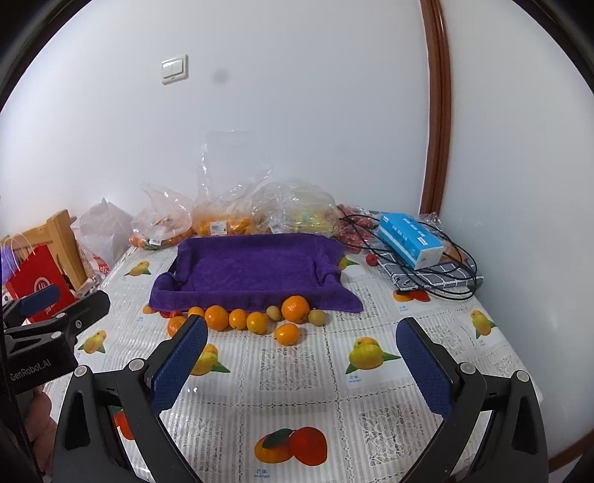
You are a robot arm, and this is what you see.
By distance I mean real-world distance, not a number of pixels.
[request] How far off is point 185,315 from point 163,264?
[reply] approx 8.2 in
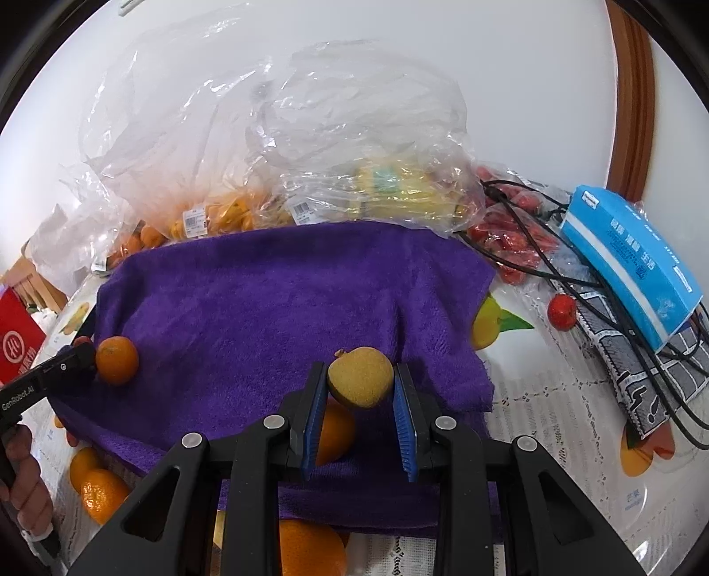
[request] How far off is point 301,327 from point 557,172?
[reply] approx 17.4 in
